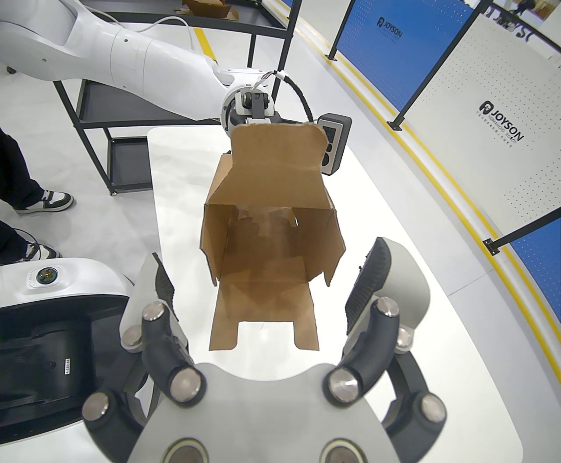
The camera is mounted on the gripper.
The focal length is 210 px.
I want to know how far the spot at pixel <417, 350> is from the camera. [cm] Round it. 41 centimeters
In terms of distance from the camera, by what margin does the spot at pixel <355, 90> exceed the spot at pixel <479, 37> in cm? Round it. 74 centimeters
How far do you reckon the spot at pixel <233, 427> is from the spot at pixel <244, 59> in cm? Round it. 231 centimeters
Distance of the spot at pixel <355, 90> relative to the spot at pixel <417, 350> in cm? Round it. 213 centimeters
Let me know whether the spot at pixel <143, 352> is farther from the camera than 10 centimeters. (yes/no) no
Camera-to-spot at pixel <57, 192> range in cm? Round it. 86 centimeters
Which is at a greater distance from the camera, the spot at pixel <233, 427> or the spot at pixel <244, 59>? the spot at pixel <244, 59>
What's the as-the-crow-flies distance from the spot at pixel <57, 192> to the spot at pixel <143, 352> in cm? Round it. 122 centimeters
